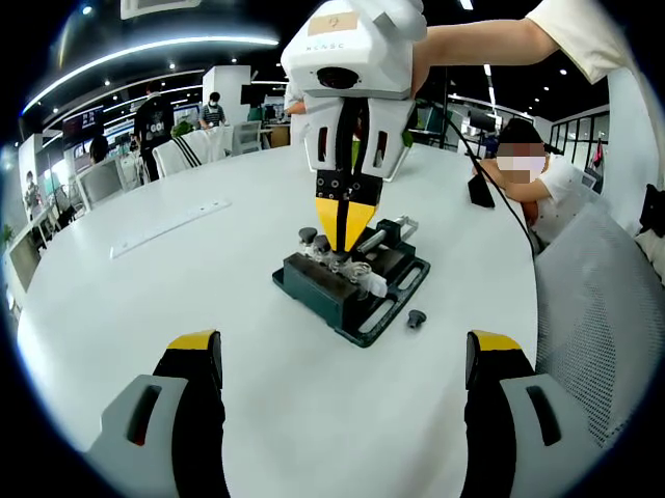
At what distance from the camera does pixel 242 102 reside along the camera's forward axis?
276.9 cm

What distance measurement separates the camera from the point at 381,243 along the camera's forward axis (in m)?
0.28

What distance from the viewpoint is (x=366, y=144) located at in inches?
6.18

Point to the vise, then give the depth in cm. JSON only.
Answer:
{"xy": [349, 297], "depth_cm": 18.1}

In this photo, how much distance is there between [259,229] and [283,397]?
0.903 feet

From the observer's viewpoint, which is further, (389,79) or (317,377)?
(317,377)

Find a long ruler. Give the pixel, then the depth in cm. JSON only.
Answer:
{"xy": [170, 226], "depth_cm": 35.1}

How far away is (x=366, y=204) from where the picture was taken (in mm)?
170

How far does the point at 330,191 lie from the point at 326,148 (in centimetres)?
3.5

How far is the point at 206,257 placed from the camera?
11.05 inches

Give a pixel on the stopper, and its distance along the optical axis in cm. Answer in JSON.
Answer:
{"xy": [416, 319], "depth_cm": 19.4}

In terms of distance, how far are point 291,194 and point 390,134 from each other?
1.268ft

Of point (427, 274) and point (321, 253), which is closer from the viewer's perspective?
point (321, 253)

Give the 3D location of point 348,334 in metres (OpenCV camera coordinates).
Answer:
(0.007, 0.085, 0.188)

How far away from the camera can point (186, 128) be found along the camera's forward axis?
208.1 cm

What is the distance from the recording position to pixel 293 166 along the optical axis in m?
0.74

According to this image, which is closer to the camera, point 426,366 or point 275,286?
point 426,366

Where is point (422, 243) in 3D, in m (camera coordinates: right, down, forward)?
(0.130, 0.004, 0.335)

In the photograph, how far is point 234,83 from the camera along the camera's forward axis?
145.99 inches

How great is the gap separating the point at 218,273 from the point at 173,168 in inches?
32.95
